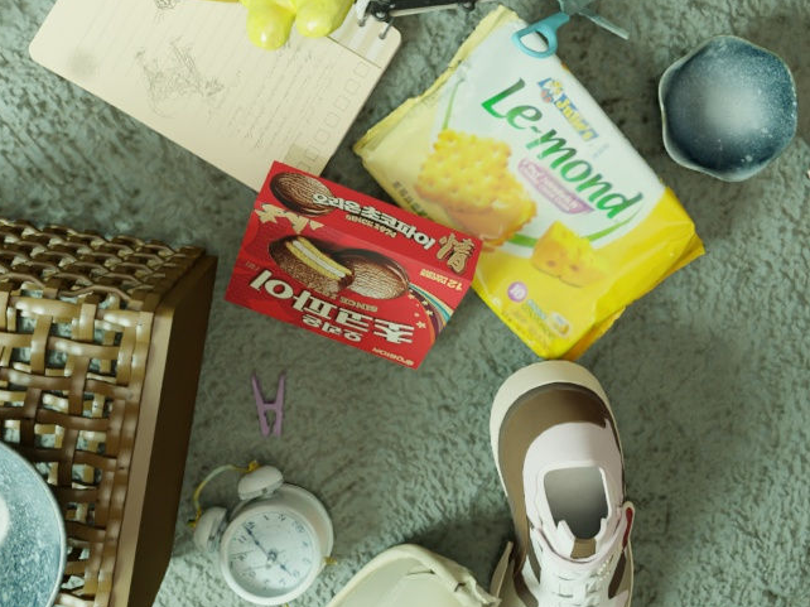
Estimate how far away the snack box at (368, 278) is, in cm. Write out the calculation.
Opposite edges: (247, 224), (460, 302)
Real size ≈ 16.2 cm
Size in the image = √((460 − 247)² + (302 − 224)²) = 227 px
Focal length ≈ 1160 px
Depth = focal length × real size / size in the image = 1160 × 16.2 / 227 = 82.8 cm
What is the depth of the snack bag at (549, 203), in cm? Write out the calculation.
Opposite edges: (439, 75), (640, 298)
Real size ≈ 22.5 cm
Size in the image = √((640 − 439)² + (298 − 75)²) = 300 px
Depth = focal length × real size / size in the image = 1160 × 22.5 / 300 = 87.0 cm
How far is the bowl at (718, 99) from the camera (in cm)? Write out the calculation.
Opposite edges: (727, 35), (727, 181)
Real size ≈ 11.2 cm
Size in the image = 181 − 35 = 146 px
Depth = focal length × real size / size in the image = 1160 × 11.2 / 146 = 89.0 cm
